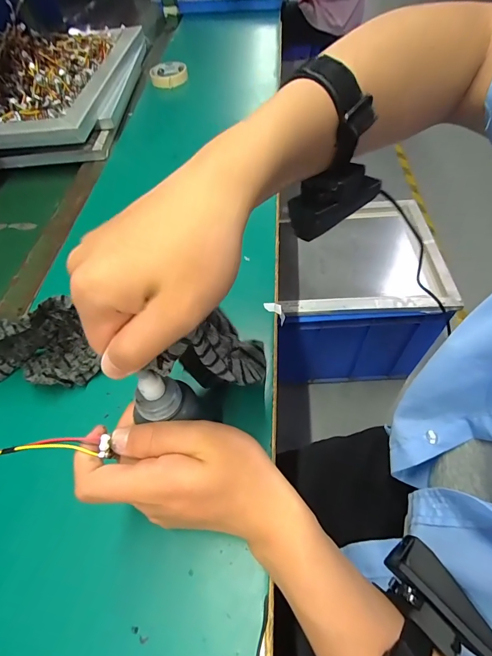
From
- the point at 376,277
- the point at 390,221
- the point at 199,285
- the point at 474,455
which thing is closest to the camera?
the point at 199,285

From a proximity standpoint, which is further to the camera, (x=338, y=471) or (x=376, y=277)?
(x=376, y=277)

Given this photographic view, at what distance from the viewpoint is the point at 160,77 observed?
777 mm

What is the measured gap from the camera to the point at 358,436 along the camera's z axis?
20.99 inches

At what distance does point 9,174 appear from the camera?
0.62 m

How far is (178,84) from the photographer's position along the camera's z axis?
77.5 centimetres

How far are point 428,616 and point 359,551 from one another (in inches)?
5.66

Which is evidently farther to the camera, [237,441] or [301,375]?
[301,375]

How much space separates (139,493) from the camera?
0.652 ft

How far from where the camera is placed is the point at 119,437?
0.22 m

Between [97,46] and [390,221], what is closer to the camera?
[97,46]

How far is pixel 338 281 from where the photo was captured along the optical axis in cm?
91.6

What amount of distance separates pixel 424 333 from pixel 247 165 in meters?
0.87

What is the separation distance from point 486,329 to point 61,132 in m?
0.65

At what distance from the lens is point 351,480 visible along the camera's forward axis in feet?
1.69

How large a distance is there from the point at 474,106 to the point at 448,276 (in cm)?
65.1

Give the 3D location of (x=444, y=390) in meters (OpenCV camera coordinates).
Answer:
(0.170, 0.054, 0.290)

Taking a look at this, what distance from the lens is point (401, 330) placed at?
0.88 metres

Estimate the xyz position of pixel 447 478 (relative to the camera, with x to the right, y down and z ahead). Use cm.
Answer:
(18.7, 13.9, 31.3)

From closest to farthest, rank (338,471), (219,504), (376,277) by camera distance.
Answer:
(219,504) < (338,471) < (376,277)

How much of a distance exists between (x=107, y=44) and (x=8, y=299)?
71.1 cm

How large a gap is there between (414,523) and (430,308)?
0.62 meters

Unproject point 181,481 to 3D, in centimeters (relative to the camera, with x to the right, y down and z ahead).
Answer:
(-3.9, 9.2, 20.2)
